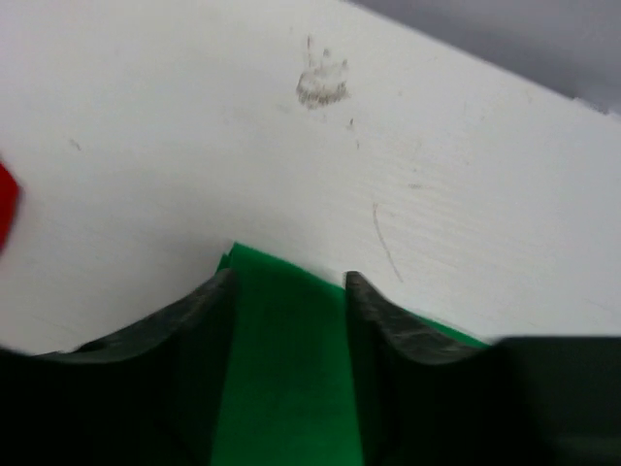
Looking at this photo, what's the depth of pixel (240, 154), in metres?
0.184 metres.
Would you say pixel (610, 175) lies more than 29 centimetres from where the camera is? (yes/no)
No.
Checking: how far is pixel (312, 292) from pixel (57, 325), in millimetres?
113 millimetres.
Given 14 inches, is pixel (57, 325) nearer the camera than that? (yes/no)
Yes.
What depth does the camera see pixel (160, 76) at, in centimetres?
18.6 centimetres.
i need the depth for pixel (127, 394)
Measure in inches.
2.3 inches.
